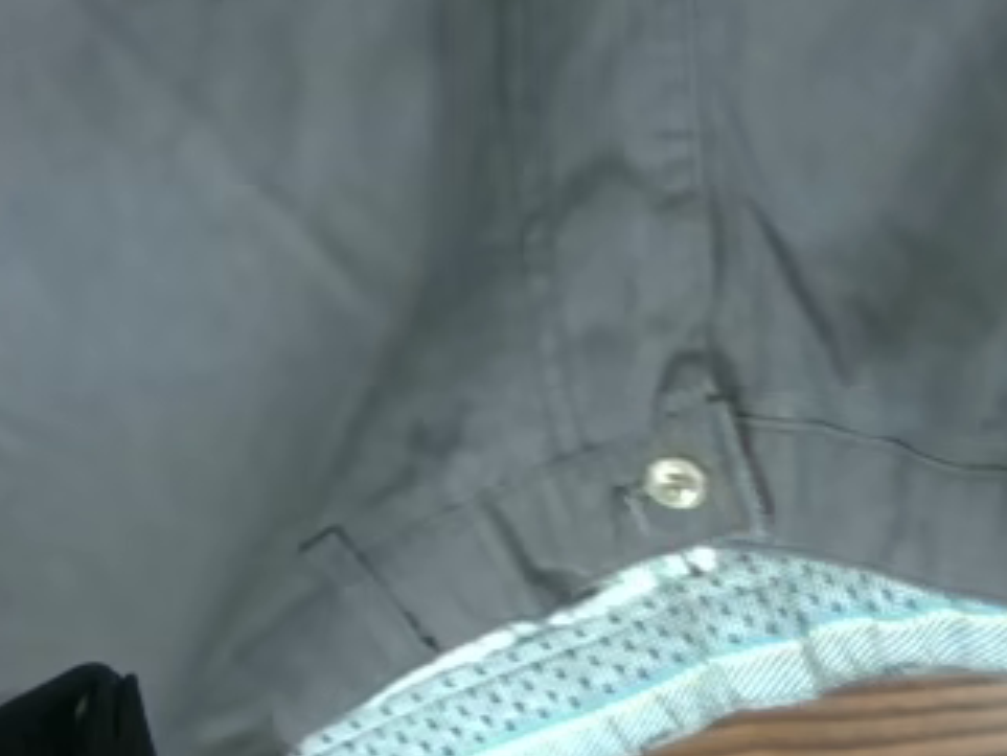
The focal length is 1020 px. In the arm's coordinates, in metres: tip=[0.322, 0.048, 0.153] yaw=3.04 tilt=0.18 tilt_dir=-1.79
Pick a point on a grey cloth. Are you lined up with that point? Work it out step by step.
Grey cloth: at (384, 155)
Spot straight below the gripper: (604, 336)
Gap right in the picture ≈ -0.051 m
Gap up in the picture ≈ 0.041 m
Picture right, in the arm's axes = (cos(yaw), sin(yaw)) = (cos(3.04), sin(3.04)) = (-0.995, 0.101)
Picture up, in the arm's axes = (-sin(yaw), cos(yaw)) = (-0.101, -0.995)
Move = gap right × picture right + gap up × picture up = -0.051 × (-0.995, 0.101) + 0.041 × (-0.101, -0.995) = (0.047, -0.046) m
New position = tip + move = (0.322, 0.048) + (0.047, -0.046) = (0.369, 0.002) m
Length of the move = √(0.047² + (-0.046)²) = 0.066 m
Lined up (within 0.02 m)? 0.066 ≥ 0.02, so no
